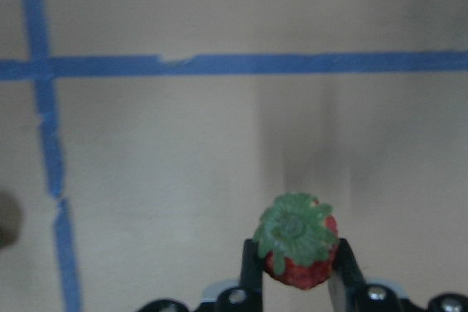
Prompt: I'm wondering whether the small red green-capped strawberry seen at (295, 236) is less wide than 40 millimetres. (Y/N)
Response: Y.

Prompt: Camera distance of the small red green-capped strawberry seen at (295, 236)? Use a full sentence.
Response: In camera coordinates, the small red green-capped strawberry seen at (295, 236) has a depth of 140 millimetres.

